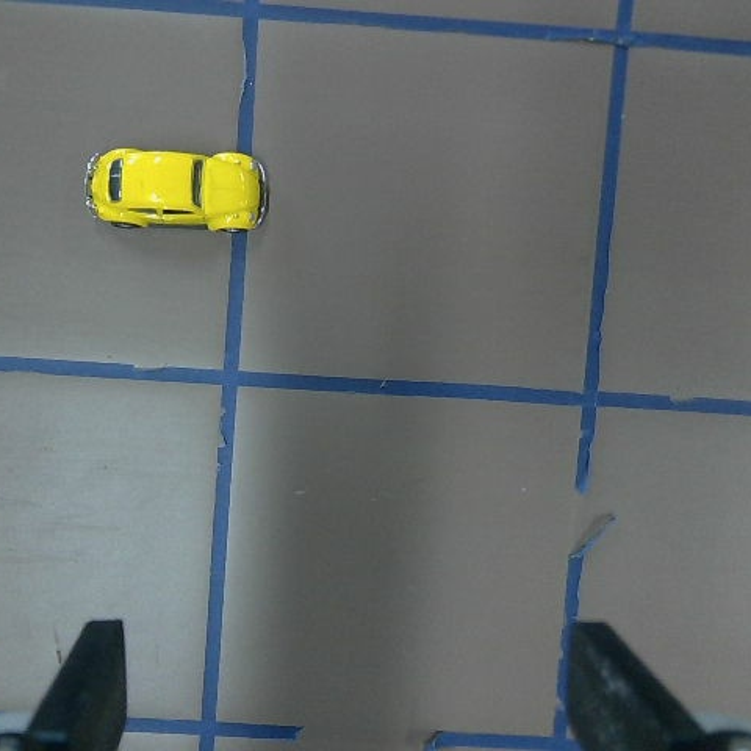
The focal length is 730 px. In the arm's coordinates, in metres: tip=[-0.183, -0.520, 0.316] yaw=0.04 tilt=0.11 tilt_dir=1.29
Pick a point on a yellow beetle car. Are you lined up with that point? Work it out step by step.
Yellow beetle car: pixel (135, 188)
Where the gripper would land: (291, 459)
Error right in the image: about -0.092 m
Error up in the image: about 0.172 m
Image right, in the arm's axes = (cos(yaw), sin(yaw)) = (cos(0.04), sin(0.04)) = (0.999, 0.040)
Image up, in the arm's axes = (-sin(yaw), cos(yaw)) = (-0.040, 0.999)
Move = error right * image right + error up * image up = -0.092 * (0.999, 0.040) + 0.172 * (-0.040, 0.999) = (-0.099, 0.168) m
Target = tip + move = (-0.183, -0.520) + (-0.099, 0.168) = (-0.282, -0.352) m
Length of the move = sqrt((-0.099)^2 + 0.168^2) = 0.195 m
Lined up (within 0.02 m)? 0.195 >= 0.02, so no
